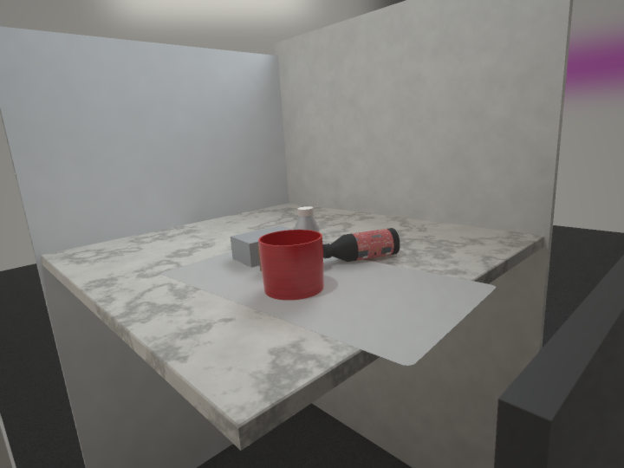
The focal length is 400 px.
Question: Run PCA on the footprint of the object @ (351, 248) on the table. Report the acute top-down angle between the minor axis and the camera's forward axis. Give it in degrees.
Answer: 18

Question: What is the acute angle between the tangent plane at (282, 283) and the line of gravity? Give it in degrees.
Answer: 2

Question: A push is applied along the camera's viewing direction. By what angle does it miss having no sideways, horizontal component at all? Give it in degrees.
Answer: 76

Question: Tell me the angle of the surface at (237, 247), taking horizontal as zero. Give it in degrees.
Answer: 90

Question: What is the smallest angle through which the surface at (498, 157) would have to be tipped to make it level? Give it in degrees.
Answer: 90

